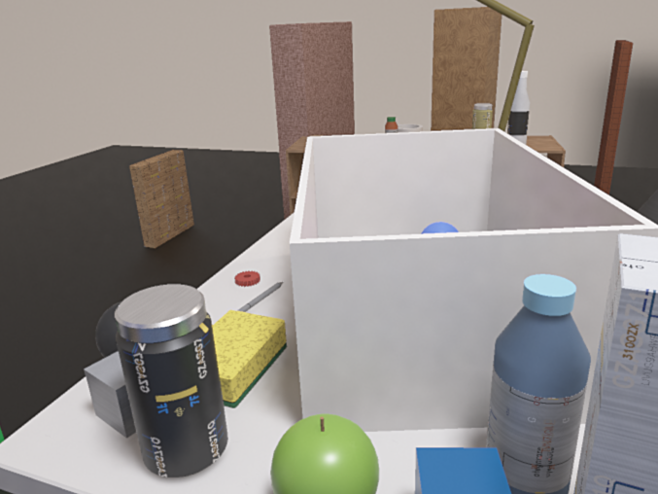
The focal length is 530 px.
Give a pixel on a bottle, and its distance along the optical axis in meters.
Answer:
(538, 394), 0.328 meters

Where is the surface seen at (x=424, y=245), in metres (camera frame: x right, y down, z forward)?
(0.067, -0.001, 0.374)

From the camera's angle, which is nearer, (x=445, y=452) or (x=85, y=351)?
(x=445, y=452)

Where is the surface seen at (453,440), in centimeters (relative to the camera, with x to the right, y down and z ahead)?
(9.9, 15.4, 42.6)

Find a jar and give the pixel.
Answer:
(172, 378)

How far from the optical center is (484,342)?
1.329 ft

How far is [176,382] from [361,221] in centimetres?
44.5

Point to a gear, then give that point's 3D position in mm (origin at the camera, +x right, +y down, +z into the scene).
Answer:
(247, 278), at (-107, 41, 694)

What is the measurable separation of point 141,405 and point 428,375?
0.214 meters

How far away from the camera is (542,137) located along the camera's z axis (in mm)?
1800

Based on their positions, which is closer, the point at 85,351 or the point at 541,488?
the point at 541,488

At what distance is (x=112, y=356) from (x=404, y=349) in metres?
0.257

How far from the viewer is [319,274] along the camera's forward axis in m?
0.382

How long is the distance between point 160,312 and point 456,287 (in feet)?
0.688

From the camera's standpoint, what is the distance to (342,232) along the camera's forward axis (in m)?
0.770

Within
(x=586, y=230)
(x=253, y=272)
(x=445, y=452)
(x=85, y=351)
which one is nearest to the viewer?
(x=445, y=452)

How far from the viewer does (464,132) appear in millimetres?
714

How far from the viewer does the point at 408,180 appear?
740 millimetres

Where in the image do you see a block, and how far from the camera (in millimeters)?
(462, 489), 317 millimeters

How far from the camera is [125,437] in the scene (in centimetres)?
44.3

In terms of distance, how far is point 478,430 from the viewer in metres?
0.434
